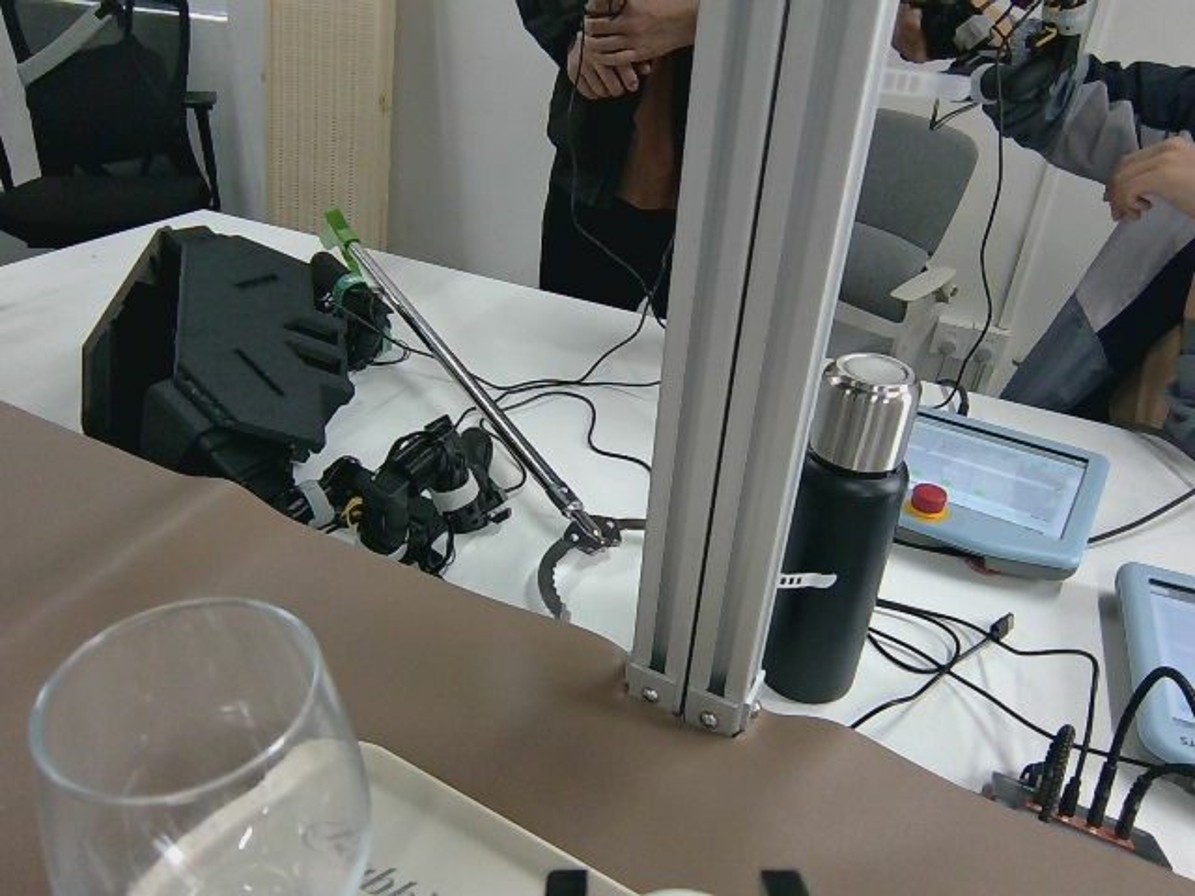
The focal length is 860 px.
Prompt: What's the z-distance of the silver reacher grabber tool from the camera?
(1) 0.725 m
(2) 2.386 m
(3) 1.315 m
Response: 1

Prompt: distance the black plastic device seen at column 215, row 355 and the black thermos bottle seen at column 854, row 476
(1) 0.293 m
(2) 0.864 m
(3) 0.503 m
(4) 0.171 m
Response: 3

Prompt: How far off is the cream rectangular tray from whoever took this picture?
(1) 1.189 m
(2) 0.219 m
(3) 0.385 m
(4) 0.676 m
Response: 3

